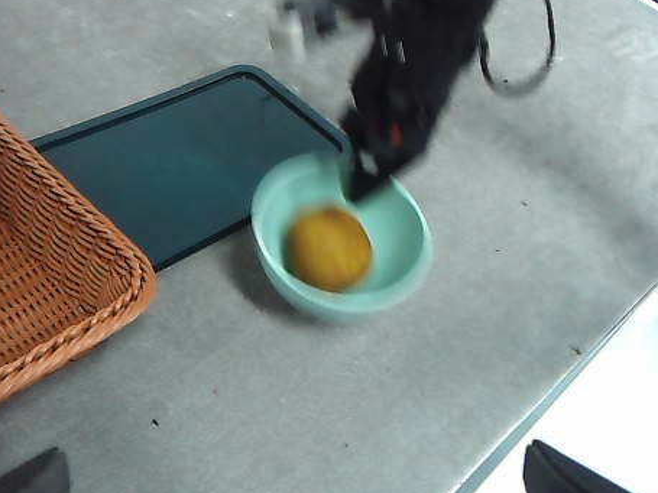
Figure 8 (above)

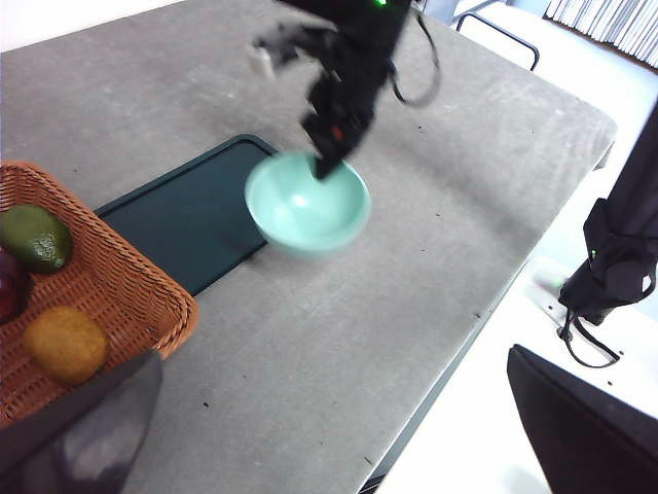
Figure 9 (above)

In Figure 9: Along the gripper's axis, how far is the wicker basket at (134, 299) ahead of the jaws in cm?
30.8 centimeters
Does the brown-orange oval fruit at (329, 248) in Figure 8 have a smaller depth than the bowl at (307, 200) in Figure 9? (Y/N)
Y
